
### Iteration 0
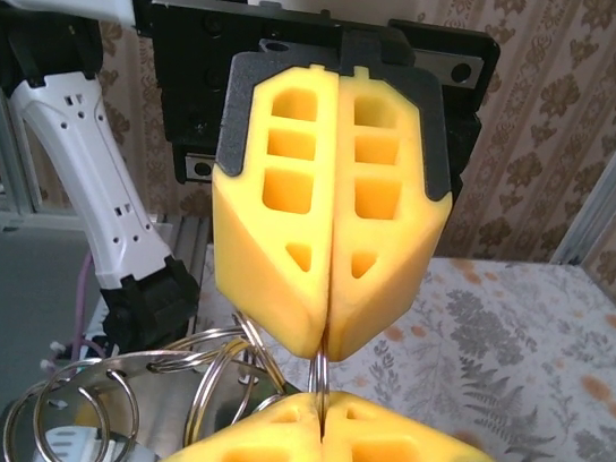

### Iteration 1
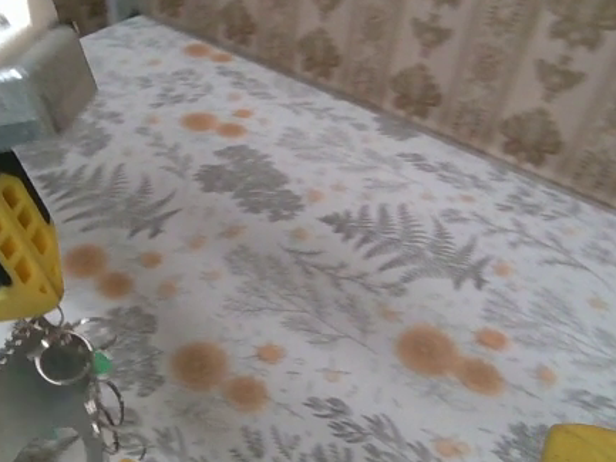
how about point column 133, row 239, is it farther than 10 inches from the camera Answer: yes
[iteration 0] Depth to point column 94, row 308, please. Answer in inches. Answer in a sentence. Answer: Point column 94, row 308 is at a depth of 22.8 inches.
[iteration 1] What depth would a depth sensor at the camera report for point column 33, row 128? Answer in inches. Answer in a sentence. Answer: Point column 33, row 128 has a depth from the camera of 6.4 inches.
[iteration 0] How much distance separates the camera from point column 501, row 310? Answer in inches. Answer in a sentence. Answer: Point column 501, row 310 sits 27.6 inches from the camera.
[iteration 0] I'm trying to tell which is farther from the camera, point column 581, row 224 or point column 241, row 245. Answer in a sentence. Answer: For point column 581, row 224 versus point column 241, row 245, the deeper object is point column 581, row 224.
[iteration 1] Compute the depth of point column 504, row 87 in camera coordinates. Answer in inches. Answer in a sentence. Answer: The depth of point column 504, row 87 is 24.3 inches.
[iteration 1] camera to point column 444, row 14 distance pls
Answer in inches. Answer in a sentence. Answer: The camera sees point column 444, row 14 at a depth of 24.2 inches.
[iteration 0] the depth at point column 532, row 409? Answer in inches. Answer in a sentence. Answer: Point column 532, row 409 sits 21.6 inches from the camera.
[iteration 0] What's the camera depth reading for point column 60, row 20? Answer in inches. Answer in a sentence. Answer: Point column 60, row 20 is at a depth of 13.9 inches.
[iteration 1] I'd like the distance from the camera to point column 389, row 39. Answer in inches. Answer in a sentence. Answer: The distance between the camera and point column 389, row 39 comes out to 26.2 inches.
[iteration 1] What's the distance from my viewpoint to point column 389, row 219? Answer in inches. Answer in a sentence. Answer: Point column 389, row 219 is at a depth of 21.3 inches.
